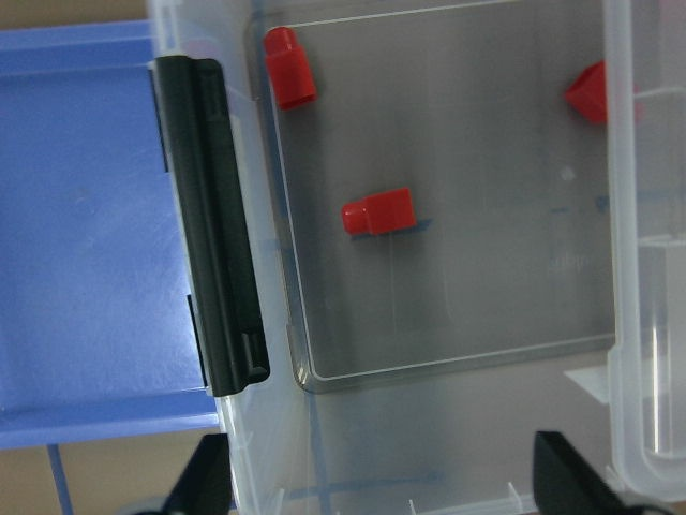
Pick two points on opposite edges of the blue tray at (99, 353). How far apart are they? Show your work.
Physical span ≈ 33.8 cm
Opposite edges: (71, 26), (109, 437)
Apparent span = √((109 - 71)² + (437 - 26)²) = 413 px
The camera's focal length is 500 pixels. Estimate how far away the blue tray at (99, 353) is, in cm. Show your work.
Depth = focal length × physical span / apparent span = 500 × 33.8 / 413 = 40.9 cm
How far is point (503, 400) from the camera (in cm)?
46.1
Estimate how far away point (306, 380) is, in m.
0.450
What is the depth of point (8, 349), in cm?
43.3
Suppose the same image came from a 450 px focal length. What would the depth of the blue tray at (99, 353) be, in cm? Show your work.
Depth = focal length × physical span / apparent span = 450 × 33.8 / 413 = 36.8 cm
